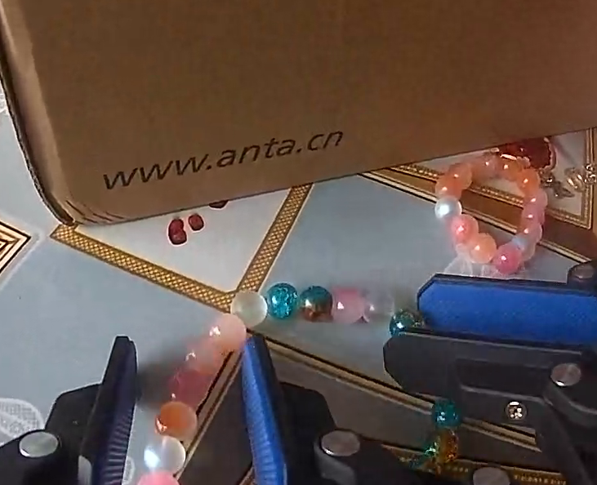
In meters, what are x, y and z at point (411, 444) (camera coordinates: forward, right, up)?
(0.126, 0.032, -0.054)

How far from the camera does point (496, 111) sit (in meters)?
0.192

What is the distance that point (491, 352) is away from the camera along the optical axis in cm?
10.9

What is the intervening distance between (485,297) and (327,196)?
0.223 feet

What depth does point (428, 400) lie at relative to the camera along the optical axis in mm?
134

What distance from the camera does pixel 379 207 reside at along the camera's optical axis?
0.175 metres

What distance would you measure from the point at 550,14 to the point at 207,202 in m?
0.145

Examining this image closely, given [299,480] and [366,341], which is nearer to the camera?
[299,480]

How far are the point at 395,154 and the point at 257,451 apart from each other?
0.410ft

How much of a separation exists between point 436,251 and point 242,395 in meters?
0.083

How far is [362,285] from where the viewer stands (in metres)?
0.154

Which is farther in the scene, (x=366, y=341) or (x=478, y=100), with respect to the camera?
(x=478, y=100)

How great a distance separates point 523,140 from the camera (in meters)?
0.216

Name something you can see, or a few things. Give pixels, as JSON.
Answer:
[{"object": "bead necklace", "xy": [178, 411]}]

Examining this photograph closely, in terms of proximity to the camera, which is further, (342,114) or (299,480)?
(342,114)

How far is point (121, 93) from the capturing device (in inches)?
4.47

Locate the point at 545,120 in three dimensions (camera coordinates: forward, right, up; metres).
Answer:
(0.212, 0.120, 0.055)

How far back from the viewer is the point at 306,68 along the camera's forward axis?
13.5cm
